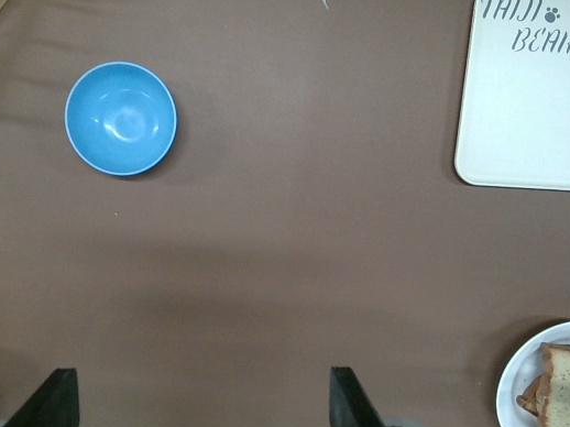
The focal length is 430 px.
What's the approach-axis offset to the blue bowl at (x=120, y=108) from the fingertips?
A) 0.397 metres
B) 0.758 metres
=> A)
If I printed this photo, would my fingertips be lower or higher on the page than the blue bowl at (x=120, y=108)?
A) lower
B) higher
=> A)
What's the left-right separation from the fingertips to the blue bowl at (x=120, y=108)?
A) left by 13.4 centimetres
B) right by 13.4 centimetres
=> A)
